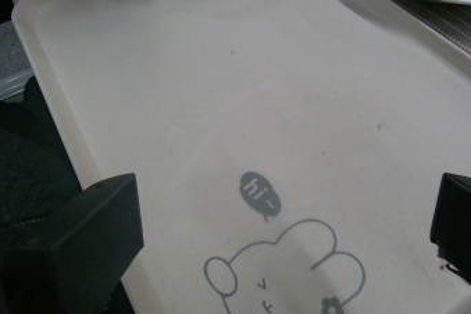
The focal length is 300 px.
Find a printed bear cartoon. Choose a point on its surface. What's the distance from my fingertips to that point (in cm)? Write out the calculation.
Where the fingertips would meet: pixel (281, 184), depth: about 11.2 cm
Printed bear cartoon: pixel (288, 282), depth: about 15.6 cm
Forward = object depth - fingertip depth = 15.6 - 11.2 = 4.4 cm
Right of the fingertips: about 0.7 cm
Down from the fingertips: about 5.4 cm
Total distance = sqrt(forward^2 + right^2 + down^2) = sqrt(4.4^2 + 0.7^2 + 5.4^2) = 7.0 cm
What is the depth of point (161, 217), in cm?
17.4
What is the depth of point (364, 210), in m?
0.17
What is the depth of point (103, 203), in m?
0.07
